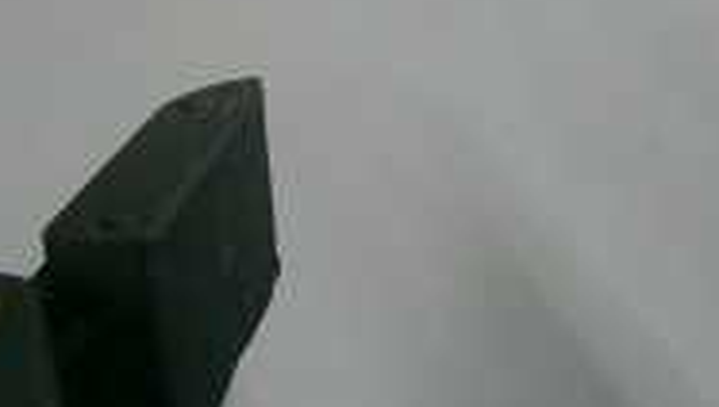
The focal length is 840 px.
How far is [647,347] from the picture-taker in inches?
5.75

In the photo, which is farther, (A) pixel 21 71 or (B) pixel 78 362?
(A) pixel 21 71

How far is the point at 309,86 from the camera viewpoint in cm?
18.4

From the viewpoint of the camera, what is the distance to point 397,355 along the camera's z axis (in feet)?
0.499

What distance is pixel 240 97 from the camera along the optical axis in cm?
10.1

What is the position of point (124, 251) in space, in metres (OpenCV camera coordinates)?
(-0.020, 0.004, 0.075)

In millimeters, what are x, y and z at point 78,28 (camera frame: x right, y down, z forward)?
(-64, -41, 200)

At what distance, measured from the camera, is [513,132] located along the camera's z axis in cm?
17.2

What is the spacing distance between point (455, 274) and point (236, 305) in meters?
0.071

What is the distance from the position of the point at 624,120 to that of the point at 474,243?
0.043 meters

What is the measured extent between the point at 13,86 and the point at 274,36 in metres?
0.058

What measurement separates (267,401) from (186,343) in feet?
0.238

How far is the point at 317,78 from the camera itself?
0.184 m

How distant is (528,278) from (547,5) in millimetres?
69

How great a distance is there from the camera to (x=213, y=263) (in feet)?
0.291

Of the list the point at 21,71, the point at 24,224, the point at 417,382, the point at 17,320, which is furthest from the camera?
the point at 21,71

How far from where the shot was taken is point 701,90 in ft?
0.562

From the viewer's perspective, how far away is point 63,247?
7.7 cm

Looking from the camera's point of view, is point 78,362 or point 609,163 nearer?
point 78,362

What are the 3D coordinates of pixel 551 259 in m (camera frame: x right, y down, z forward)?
(0.037, 0.011, 0.157)

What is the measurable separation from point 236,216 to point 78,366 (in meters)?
0.024

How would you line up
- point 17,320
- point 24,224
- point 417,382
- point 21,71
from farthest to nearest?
1. point 21,71
2. point 24,224
3. point 417,382
4. point 17,320
